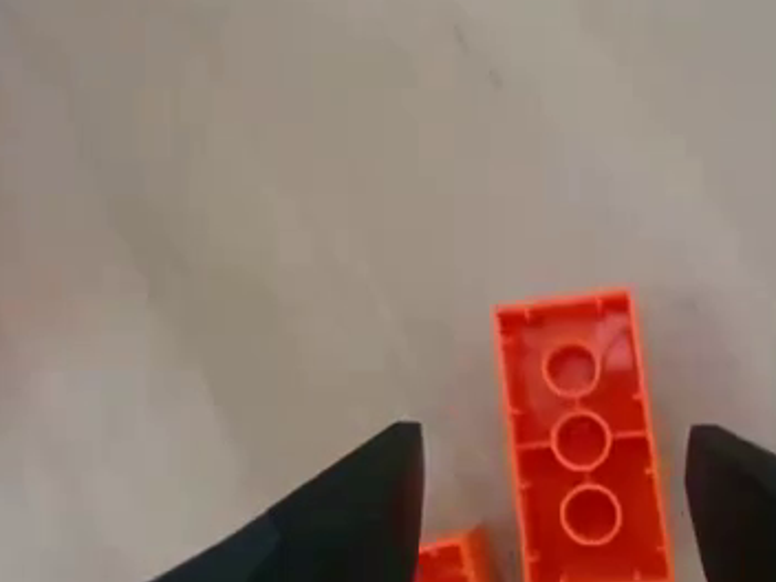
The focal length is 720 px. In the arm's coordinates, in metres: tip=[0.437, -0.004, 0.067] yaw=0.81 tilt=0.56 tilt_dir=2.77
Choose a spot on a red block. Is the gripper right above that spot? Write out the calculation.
Red block: pixel (589, 505)
Going straight down, the gripper lands at: (583, 458)
Offset right in the image ~ 0.001 m
Offset up in the image ~ -0.010 m
Image right, in the arm's axes = (cos(yaw), sin(yaw)) = (cos(0.81), sin(0.81)) = (0.689, 0.724)
Image up, in the arm's axes = (-sin(yaw), cos(yaw)) = (-0.724, 0.689)
Move = offset right * image right + offset up * image up = 0.001 * (0.689, 0.724) + (-0.010) * (-0.724, 0.689) = (0.008, -0.006) m
New position = tip + move = (0.437, -0.004) + (0.008, -0.006) = (0.445, -0.010) m
Length of the move = sqrt(0.008**2 + (-0.006)**2) = 0.010 m
Lined up (within 0.02 m)? 0.010 < 0.02, so yes
